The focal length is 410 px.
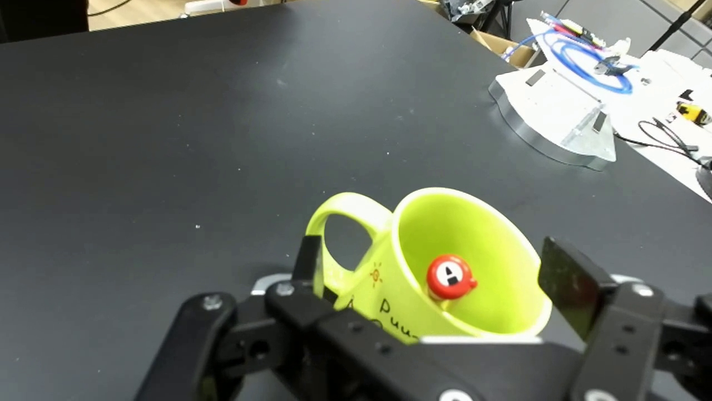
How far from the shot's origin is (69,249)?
222 mm

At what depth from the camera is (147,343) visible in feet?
0.677

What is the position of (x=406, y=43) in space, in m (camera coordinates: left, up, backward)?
(-0.068, 0.222, -0.571)

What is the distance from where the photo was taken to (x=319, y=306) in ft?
0.343

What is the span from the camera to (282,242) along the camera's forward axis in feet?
0.908

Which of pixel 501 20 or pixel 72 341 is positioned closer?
pixel 72 341

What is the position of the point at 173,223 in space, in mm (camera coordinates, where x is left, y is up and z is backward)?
(115, -13, -255)

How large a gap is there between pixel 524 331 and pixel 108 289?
0.208m

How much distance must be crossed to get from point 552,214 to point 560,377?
0.378m

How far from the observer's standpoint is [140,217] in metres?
0.250

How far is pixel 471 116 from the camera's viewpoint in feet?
1.641

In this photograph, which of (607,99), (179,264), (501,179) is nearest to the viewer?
(179,264)

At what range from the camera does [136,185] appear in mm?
263

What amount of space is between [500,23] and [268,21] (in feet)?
8.448

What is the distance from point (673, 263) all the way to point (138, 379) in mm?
522

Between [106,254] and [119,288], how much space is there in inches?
0.91

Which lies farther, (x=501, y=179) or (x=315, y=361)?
(x=501, y=179)

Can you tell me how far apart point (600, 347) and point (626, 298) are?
1.34 inches

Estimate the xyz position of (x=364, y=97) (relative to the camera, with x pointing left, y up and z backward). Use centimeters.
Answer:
(-0.7, 11.2, -43.7)

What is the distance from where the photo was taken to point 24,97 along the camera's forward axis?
10.86 inches

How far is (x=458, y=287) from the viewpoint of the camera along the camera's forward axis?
15.9 cm

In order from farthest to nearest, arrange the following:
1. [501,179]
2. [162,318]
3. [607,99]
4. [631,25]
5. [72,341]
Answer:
[631,25]
[607,99]
[501,179]
[162,318]
[72,341]
